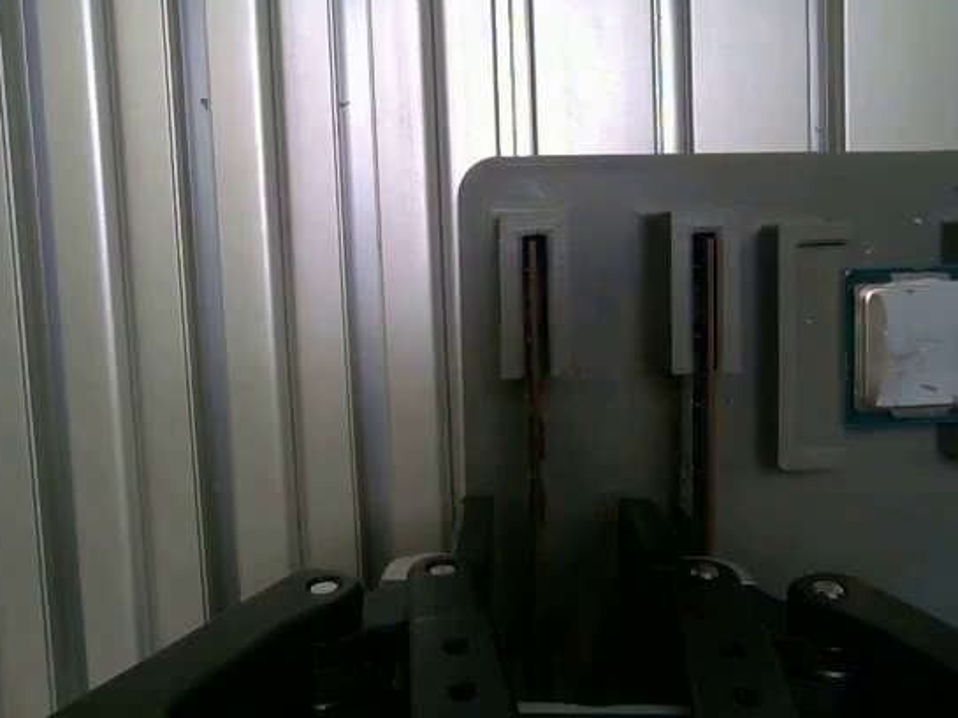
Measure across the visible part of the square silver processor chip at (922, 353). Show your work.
Physical size ~ 3.3 cm
Opposite edges: (922, 275), (922, 414)
Size in pixels = 414 - 275 = 139 px
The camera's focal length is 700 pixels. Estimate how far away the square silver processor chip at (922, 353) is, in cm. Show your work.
Distance = focal length * physical size / size in pixels = 700 * 3.3 / 139 = 16.6 cm
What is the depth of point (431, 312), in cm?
17.4
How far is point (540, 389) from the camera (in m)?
0.164
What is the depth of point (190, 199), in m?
0.171
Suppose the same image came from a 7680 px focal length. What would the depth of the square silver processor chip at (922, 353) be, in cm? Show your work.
Distance = focal length * physical size / size in pixels = 7680 * 3.3 / 139 = 182.3 cm
